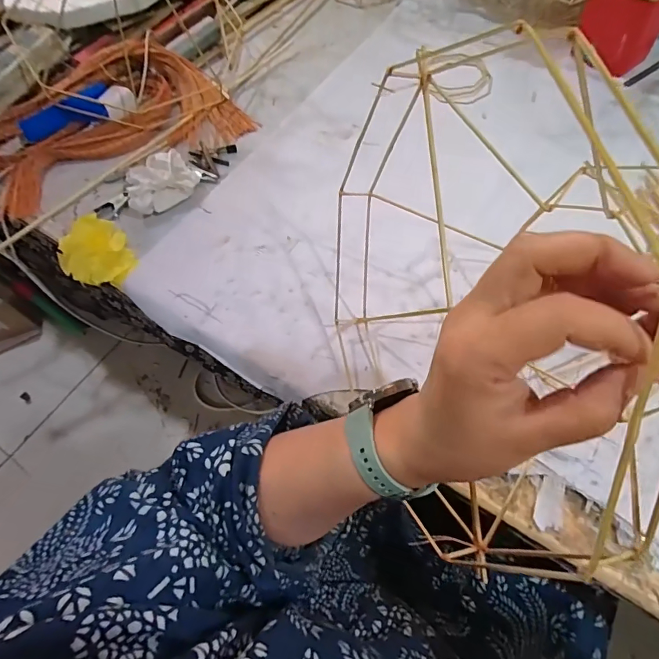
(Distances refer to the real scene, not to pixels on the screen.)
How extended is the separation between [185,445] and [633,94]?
2.647 feet

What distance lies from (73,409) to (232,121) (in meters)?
1.056

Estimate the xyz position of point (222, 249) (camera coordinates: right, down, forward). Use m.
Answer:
(-0.136, -0.103, 0.555)

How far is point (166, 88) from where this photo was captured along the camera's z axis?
702 millimetres

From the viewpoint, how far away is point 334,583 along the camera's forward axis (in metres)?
0.462

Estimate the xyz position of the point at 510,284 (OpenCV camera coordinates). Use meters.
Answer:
(0.073, -0.018, 0.171)

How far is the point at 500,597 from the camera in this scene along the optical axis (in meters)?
0.433

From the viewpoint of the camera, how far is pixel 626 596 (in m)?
0.357

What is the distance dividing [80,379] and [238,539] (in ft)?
4.293

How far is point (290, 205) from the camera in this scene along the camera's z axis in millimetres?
594

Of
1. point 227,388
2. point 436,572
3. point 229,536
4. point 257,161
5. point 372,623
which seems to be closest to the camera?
point 229,536

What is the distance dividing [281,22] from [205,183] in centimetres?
45.2

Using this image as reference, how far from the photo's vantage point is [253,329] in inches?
19.58

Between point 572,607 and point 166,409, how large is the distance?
3.779 ft

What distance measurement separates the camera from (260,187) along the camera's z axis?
23.81 inches

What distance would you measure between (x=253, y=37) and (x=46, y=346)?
1.222m

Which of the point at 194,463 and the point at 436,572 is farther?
the point at 436,572

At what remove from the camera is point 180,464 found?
12.30 inches

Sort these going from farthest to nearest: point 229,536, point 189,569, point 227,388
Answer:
point 227,388
point 229,536
point 189,569

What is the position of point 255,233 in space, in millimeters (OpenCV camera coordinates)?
(-96, -126, 566)

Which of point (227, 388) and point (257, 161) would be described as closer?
point (257, 161)

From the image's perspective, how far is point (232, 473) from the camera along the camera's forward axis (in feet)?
0.926

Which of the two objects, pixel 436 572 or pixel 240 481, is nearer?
pixel 240 481
